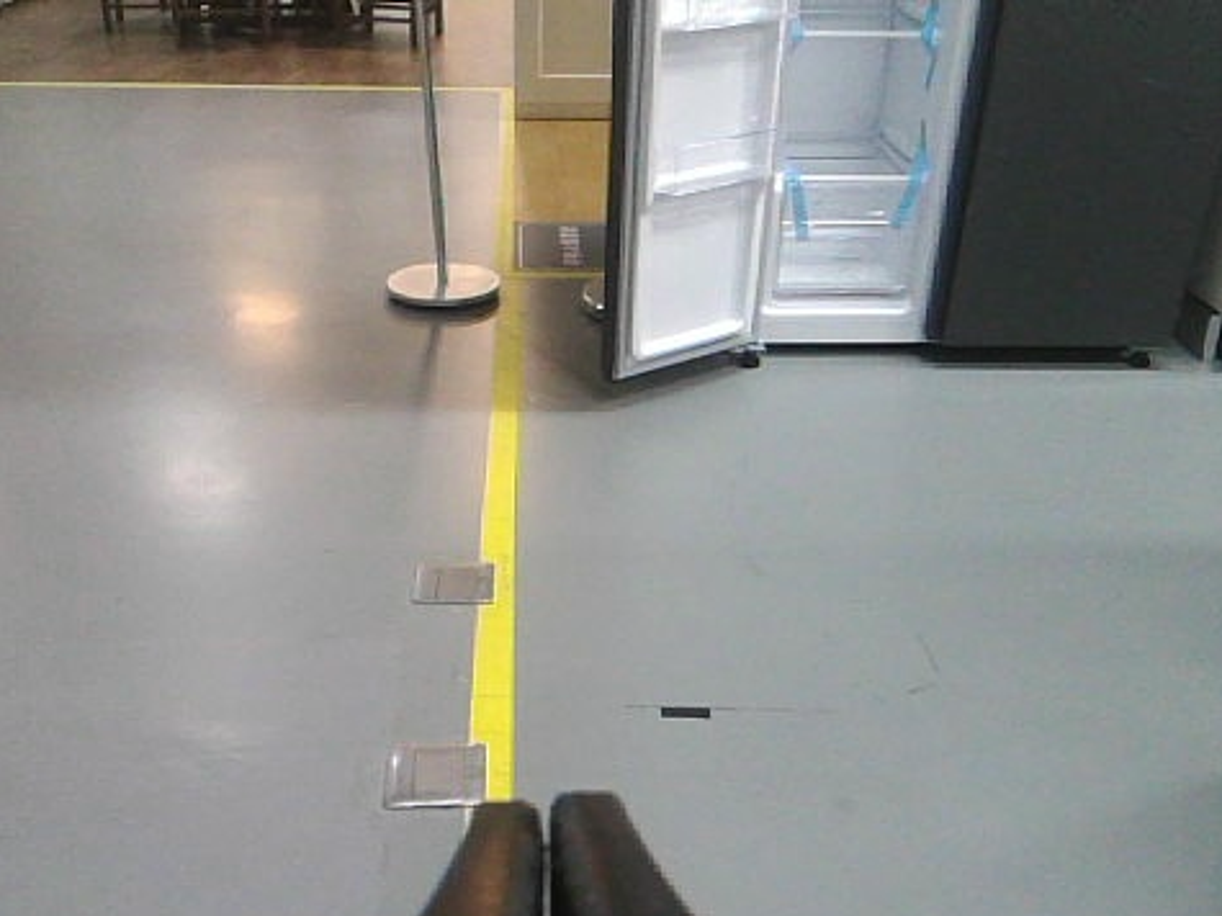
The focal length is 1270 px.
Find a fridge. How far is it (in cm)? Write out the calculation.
Location: (963, 173)
Edges: (611, 189), (1210, 189)
Span in pixels = 1210 - 611 = 599 px
Physical span ~ 117.2 cm
Distance from the camera = focal length * physical span / span in pixels = 1270 * 117.2 / 599 = 248.5 cm
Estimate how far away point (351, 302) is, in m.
2.963
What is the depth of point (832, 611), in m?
1.804
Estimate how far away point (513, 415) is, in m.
2.402
